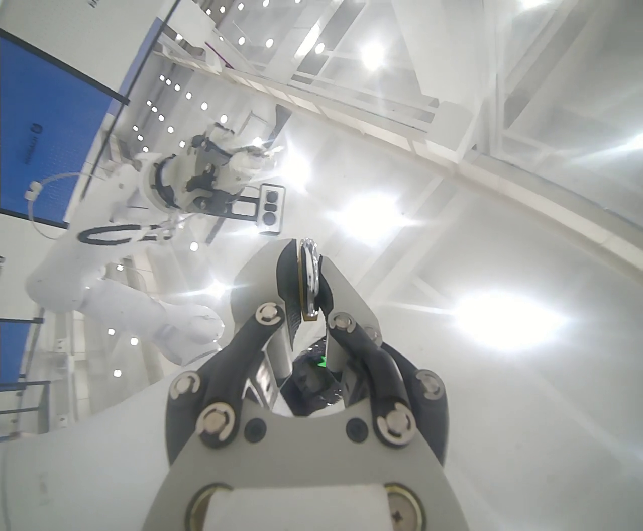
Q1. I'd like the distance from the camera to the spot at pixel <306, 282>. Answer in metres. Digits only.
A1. 0.11

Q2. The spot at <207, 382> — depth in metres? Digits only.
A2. 0.07

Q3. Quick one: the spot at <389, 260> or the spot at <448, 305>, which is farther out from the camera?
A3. spot at <389, 260>

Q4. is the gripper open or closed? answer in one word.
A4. closed

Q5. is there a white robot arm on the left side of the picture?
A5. yes, there's a white robot arm on the left.

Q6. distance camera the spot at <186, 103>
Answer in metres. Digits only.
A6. 5.65

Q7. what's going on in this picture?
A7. a gripper is pinching a small shiny metal object between its fingers, with a white robot arm to the left and bright ceiling lights overhead.

